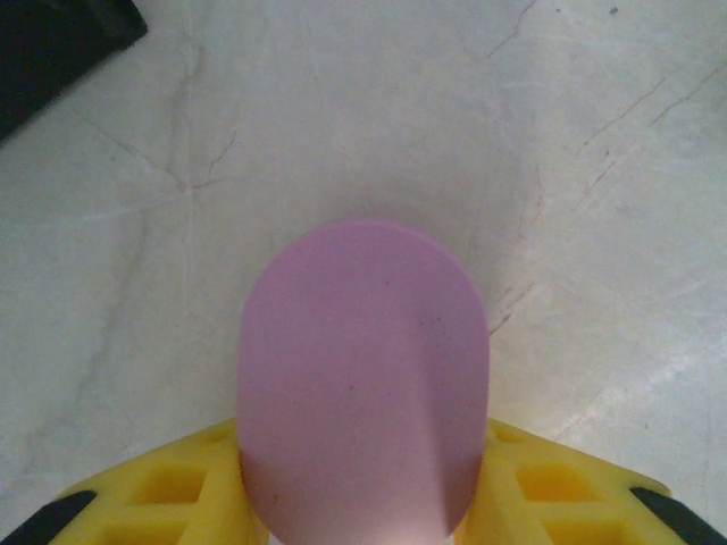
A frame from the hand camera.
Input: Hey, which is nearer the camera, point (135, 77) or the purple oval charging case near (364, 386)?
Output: the purple oval charging case near (364, 386)
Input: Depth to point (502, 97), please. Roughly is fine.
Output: 86 mm
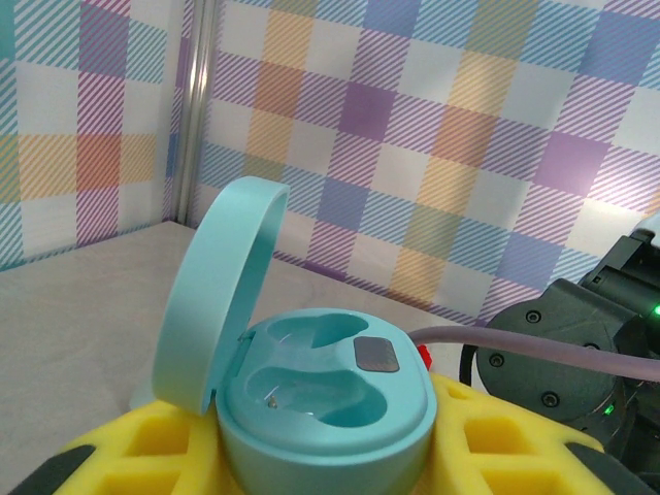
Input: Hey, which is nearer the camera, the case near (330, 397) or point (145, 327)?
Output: the case near (330, 397)
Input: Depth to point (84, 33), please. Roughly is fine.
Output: 551 mm
